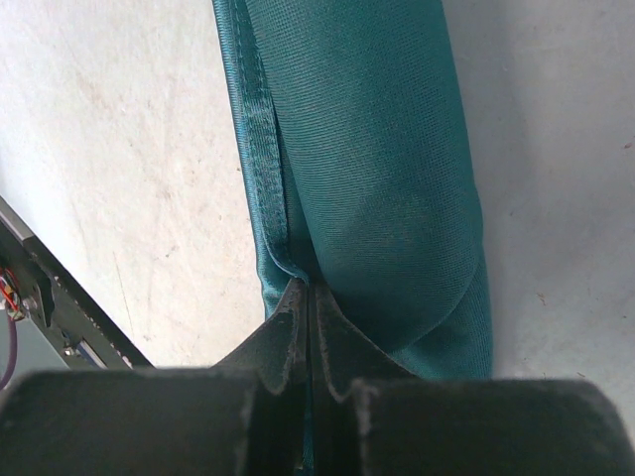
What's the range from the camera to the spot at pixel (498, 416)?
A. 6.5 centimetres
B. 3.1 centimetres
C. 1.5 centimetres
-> B
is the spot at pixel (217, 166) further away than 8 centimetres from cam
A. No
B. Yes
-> B
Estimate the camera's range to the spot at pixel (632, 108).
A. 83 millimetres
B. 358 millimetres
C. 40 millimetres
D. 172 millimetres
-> A
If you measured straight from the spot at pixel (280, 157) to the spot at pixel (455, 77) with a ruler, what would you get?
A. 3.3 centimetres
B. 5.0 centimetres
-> B
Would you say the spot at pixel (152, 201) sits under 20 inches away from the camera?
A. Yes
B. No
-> A
